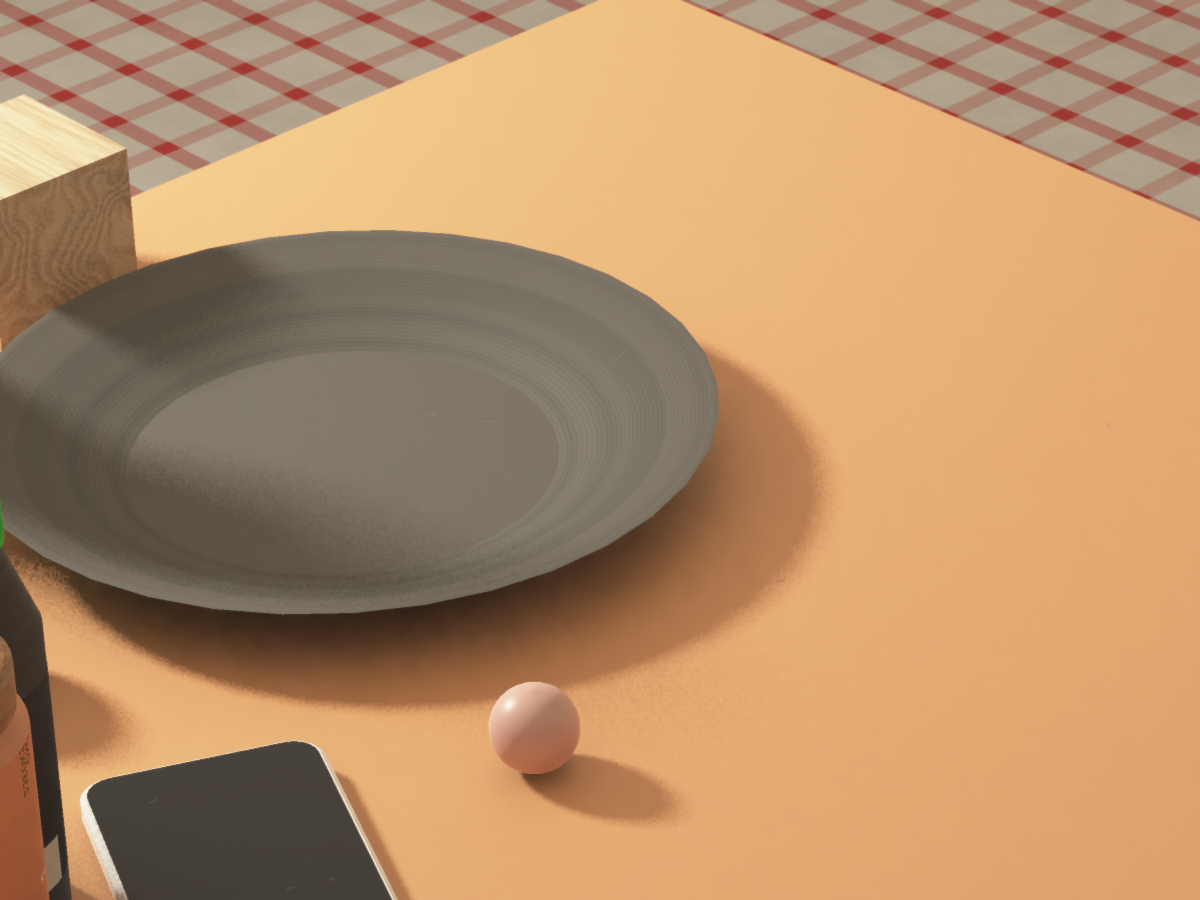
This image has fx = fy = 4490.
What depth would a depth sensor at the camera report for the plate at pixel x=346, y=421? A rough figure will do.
1.4 m
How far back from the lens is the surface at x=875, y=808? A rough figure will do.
1.3 m
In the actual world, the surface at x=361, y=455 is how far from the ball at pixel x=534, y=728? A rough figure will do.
0.2 m
